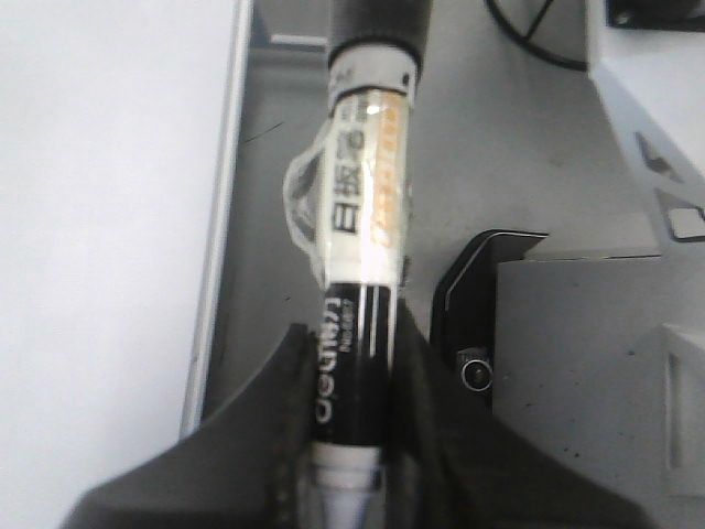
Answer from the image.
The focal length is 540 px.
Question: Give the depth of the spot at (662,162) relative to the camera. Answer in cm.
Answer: 43.0 cm

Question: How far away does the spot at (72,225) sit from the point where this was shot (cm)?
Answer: 33.9 cm

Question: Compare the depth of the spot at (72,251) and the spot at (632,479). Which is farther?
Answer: The spot at (632,479)

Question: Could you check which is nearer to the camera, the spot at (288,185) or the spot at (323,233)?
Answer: The spot at (323,233)

